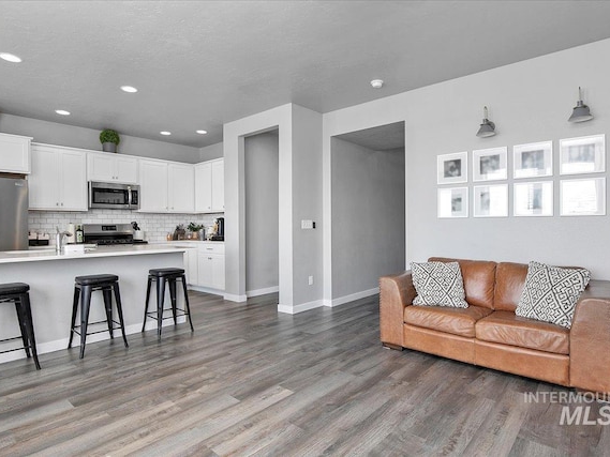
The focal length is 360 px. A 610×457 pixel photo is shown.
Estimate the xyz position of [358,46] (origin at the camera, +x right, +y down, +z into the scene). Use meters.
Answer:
(0.49, -1.67, 3.30)

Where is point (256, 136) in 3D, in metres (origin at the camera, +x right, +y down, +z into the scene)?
(-0.82, -1.57, 6.18)

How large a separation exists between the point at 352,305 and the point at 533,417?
10.5 ft

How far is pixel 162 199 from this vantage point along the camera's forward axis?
269 inches

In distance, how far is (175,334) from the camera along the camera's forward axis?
4.04 m

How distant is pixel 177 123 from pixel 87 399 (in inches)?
176

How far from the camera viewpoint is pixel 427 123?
4.25 m

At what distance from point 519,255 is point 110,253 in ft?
13.6

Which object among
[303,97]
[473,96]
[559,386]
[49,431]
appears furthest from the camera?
[303,97]

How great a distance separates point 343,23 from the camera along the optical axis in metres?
2.92

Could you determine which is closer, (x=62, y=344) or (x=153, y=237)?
(x=62, y=344)

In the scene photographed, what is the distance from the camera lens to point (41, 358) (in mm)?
3335

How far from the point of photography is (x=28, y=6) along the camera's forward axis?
8.91 ft

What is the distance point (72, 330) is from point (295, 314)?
2.50m

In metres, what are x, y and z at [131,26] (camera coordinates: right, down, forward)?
(-1.40, -1.64, 2.96)

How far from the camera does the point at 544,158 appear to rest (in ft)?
11.3

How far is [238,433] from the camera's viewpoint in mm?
2091

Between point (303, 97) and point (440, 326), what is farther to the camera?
point (303, 97)

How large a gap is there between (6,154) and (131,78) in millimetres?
2449

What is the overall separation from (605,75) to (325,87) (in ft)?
8.87

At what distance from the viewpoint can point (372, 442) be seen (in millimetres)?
1996

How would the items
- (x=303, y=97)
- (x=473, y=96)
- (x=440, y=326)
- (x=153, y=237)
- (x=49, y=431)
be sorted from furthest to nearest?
1. (x=153, y=237)
2. (x=303, y=97)
3. (x=473, y=96)
4. (x=440, y=326)
5. (x=49, y=431)

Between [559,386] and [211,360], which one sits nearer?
[559,386]
